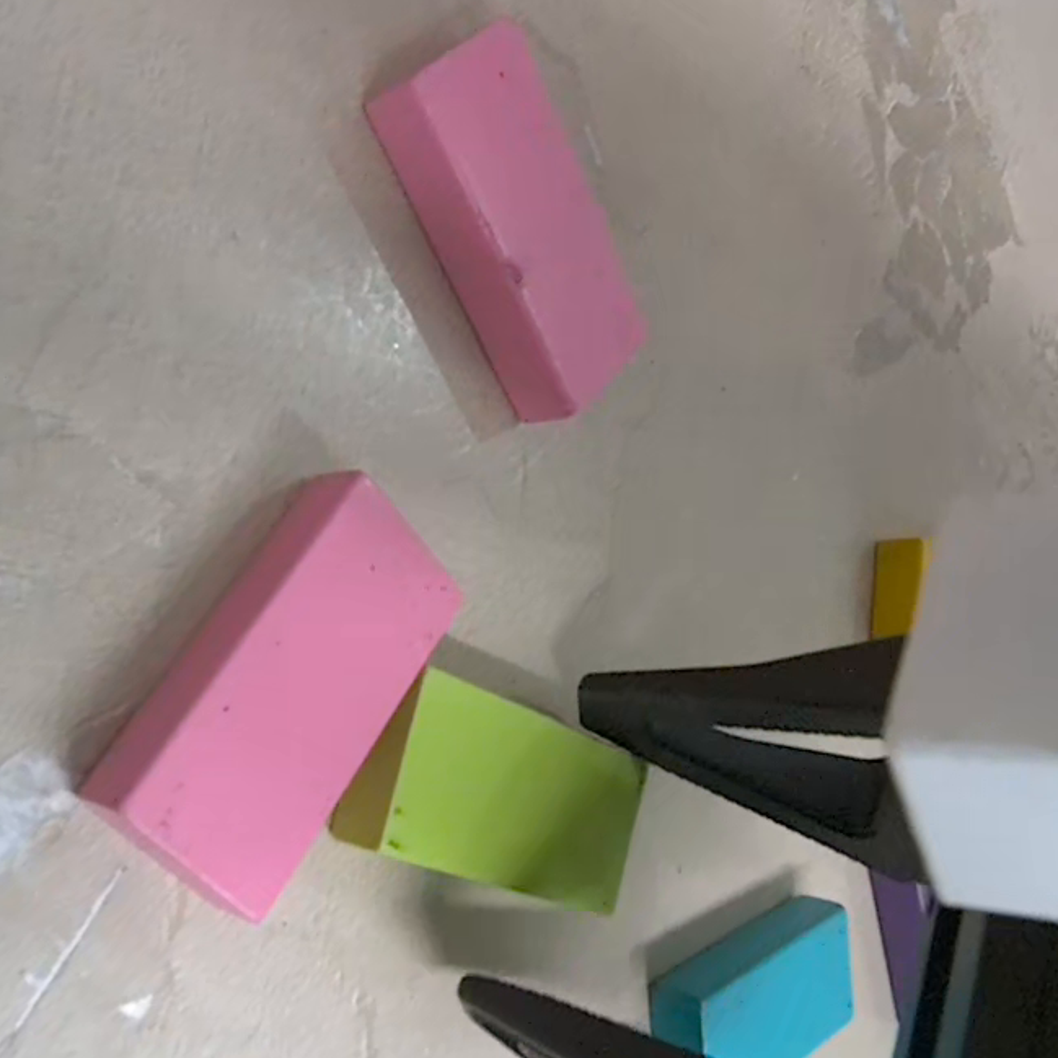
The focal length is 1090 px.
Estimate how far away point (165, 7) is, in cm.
15.5
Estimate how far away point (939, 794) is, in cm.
10.3
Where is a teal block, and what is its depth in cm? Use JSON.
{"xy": [750, 1006], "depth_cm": 23.8}
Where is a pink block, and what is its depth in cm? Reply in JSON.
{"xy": [217, 781], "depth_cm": 14.9}
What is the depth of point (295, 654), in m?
0.157
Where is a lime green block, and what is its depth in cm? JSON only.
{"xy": [489, 796], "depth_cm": 18.4}
